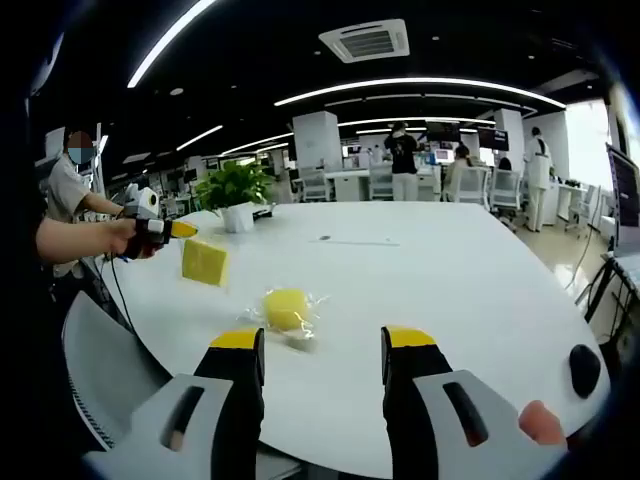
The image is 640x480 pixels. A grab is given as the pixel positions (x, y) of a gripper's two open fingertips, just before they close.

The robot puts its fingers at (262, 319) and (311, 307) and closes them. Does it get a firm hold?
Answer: Yes

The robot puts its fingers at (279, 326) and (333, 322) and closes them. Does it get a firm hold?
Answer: No

